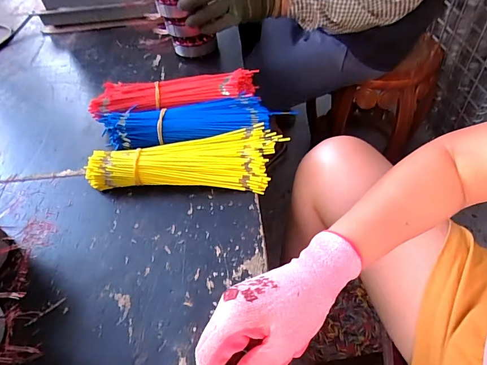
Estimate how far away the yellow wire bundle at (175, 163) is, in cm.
49.7
